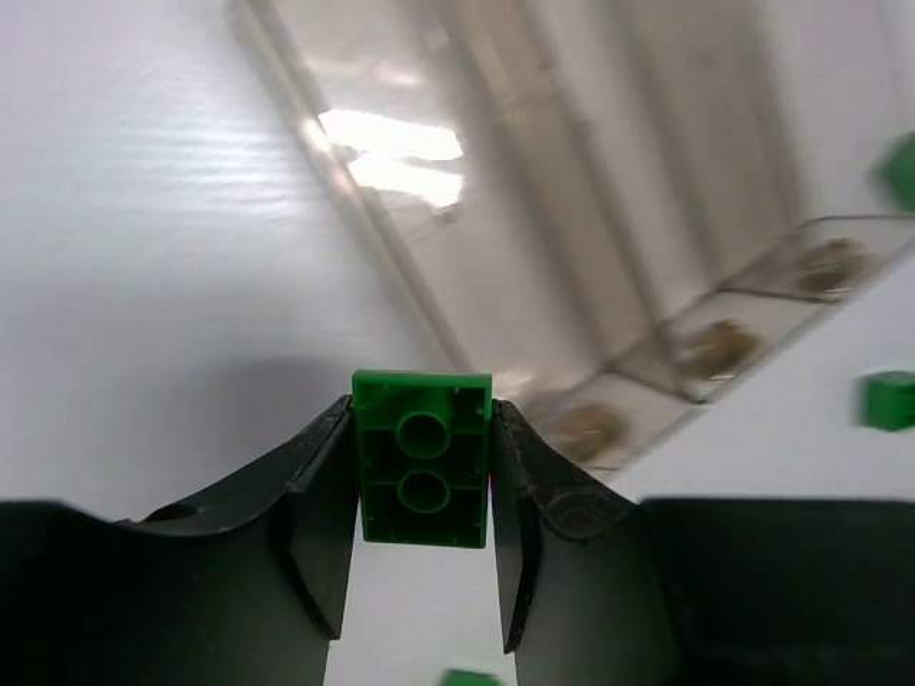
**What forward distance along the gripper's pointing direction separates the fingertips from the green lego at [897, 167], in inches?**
8.3 inches

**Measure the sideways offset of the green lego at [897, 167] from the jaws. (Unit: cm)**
27.0 centimetres to the right

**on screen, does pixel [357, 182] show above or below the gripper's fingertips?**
above

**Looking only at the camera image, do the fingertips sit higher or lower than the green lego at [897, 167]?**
lower

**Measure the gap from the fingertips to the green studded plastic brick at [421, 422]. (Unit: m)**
0.018 metres

